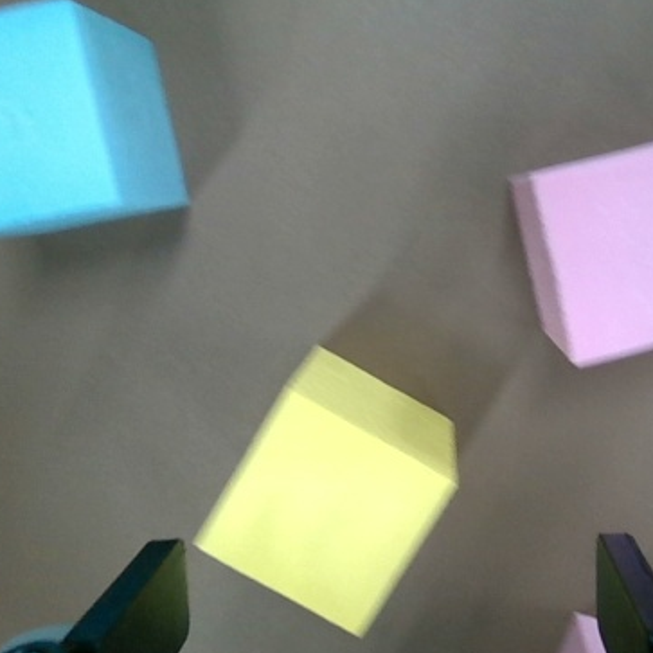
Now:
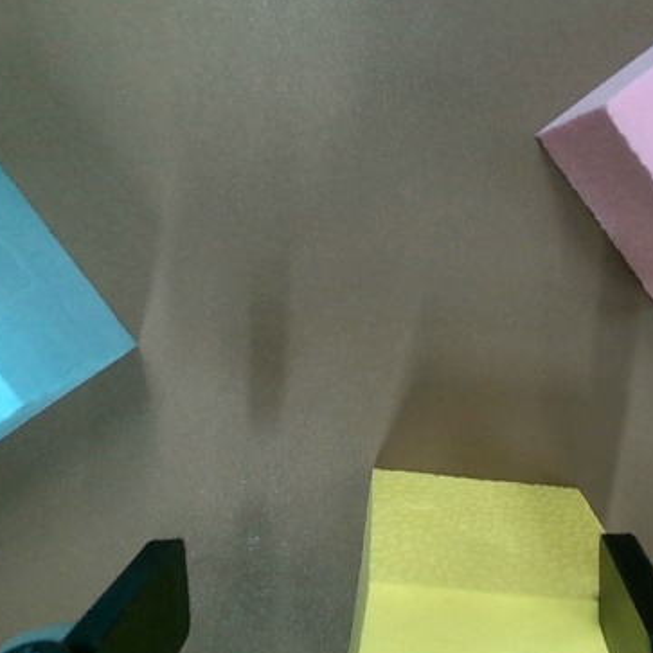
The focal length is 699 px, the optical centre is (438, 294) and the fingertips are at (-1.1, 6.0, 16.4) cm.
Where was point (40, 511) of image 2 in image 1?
[73, 288]
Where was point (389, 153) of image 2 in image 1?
[408, 149]
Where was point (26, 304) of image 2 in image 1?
[138, 145]
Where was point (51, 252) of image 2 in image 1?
[162, 119]
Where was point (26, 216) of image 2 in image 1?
[156, 88]
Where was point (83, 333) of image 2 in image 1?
[162, 181]
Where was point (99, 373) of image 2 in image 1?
[161, 211]
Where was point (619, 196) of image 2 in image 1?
[534, 240]
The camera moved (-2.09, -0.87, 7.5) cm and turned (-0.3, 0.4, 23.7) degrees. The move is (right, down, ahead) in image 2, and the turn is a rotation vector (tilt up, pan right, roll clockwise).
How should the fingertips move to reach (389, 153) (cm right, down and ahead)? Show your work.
Match in image 1: (408, 149)
Lens distortion: small
Without the rotation = (408, 149) rotated by (0.3, -0.4, -23.7) degrees = (347, 171)
Disparity in x = 347 - 389 = -42 px
Pixels from centre = 347 - 438 = -91 px
Depth = (focal length * move right - pixels from centre * move ahead) / disparity = (699 * (-2.09) - (-91) * 7.5) / (-42) = (-1460.91 - (-682.5)) / (-42) = -778.41 / (-42) = 18.5 cm
Right of the camera = (x - centre x) * depth / focal length = (389 - 438) * 18.5 / 699 = -1.3 cm
Down from the camera = (y - centre y) * depth / focal length = (153 - 294) * 18.5 / 699 = -3.7 cm
From the fingertips = (right, down, depth) - fingertips = (-1.3, -3.7, 18.5) - (-1.1, 6.0, 16.4) = (-0.2, -9.7, 2.1) cm
Between the fingers? no
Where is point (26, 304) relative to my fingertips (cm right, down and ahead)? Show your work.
Match in image 1: (138, 145)
Lens distortion: small
Without the rotation = (138, 145) rotated by (0.3, -0.4, -23.7) degrees = (97, 276)
Disparity in x = 97 - 26 = 71 px
Pixels from centre = 97 - 438 = -341 px
Depth = (focal length * move right - pixels from centre * move ahead) / disparity = (699 * (-2.09) - (-341) * 7.5) / 71 = (-1460.91 - (-2557.5)) / 71 = 1096.59 / 71 = 15.4 cm
Right of the camera = (x - centre x) * depth / focal length = (26 - 438) * 15.4 / 699 = -9.1 cm
Down from the camera = (y - centre y) * depth / focal length = (304 - 294) * 15.4 / 699 = 0.2 cm
From the fingertips = (right, down, depth) - fingertips = (-9.1, 0.2, 15.4) - (-1.1, 6.0, 16.4) = (-8.0, -5.8, -1.0) cm
Between the fingers? no
